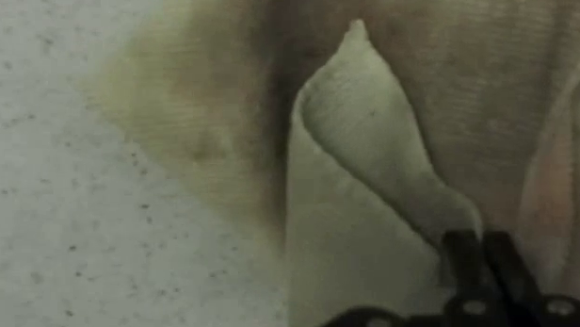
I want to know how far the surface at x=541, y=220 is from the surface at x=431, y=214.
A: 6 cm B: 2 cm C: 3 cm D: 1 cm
C

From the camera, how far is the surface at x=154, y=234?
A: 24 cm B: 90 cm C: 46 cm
A

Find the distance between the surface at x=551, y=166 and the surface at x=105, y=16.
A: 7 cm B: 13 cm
B

